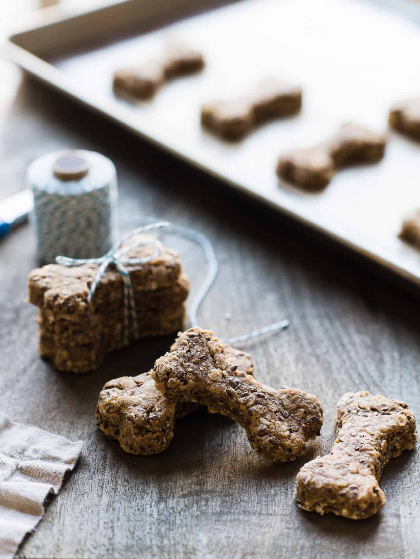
need width of the spool of twine @ 72,204 approximately 0.07 m
please estimate depth for the spool of twine @ 72,204 approximately 0.66 m
Sanity check: how long is the stack of dog biscuits @ 105,310 really? approximately 0.09 m
please estimate depth for the twine bow @ 124,272 approximately 0.60 m
Is the twine bow @ 124,272's width under 0.08 m? Write 1 for yes and 0 for no. 1
What is the longest dimension of the bone-shaped dog biscuit @ 237,396? approximately 0.09 m
